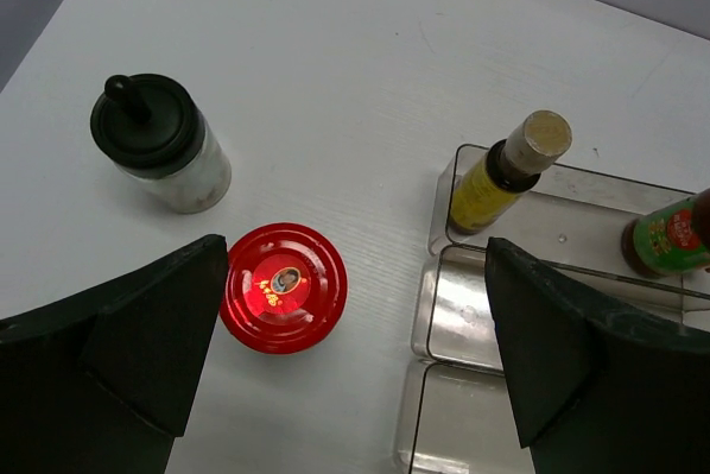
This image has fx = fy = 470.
Measured against the claw, the jar at [284, 286] lies left.
To bring the tool in line with the tall red-sauce bottle at [695, 232], nudge it right.
From the fingertips, the distance to the slim brown yellow-labelled bottle at [505, 175] comes to 6 inches.
Moving straight along its axis, the tool tip reaches the level of the jar at [284, 286] after 1 inch.
